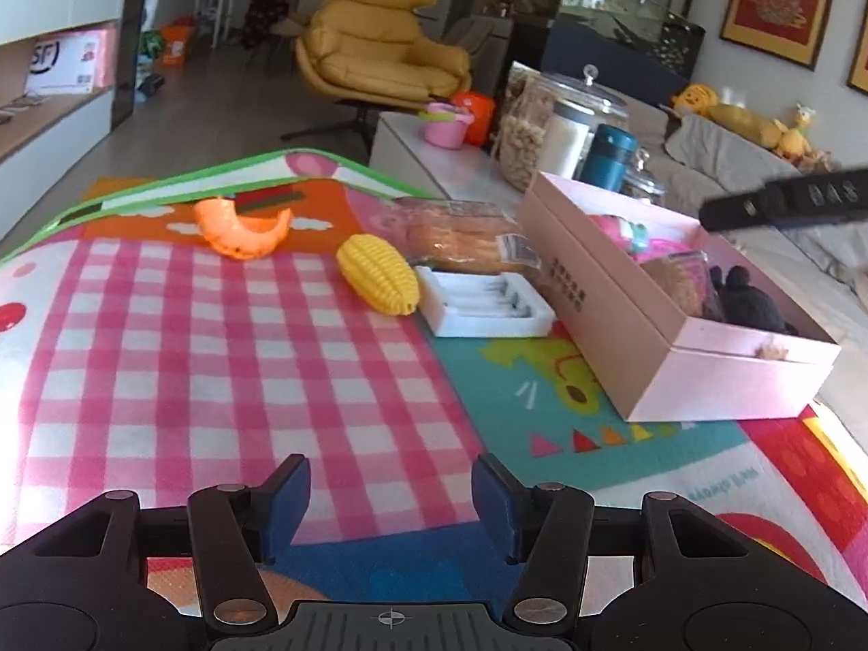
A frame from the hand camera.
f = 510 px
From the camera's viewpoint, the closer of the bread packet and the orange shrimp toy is the orange shrimp toy.
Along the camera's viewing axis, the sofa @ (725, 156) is 186.6 cm out.
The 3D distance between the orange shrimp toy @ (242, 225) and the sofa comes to 241.4 cm.
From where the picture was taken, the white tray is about 29.1 cm away.
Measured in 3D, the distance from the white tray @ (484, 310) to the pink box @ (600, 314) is 6.8 cm.
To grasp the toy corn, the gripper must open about 3.2 cm.
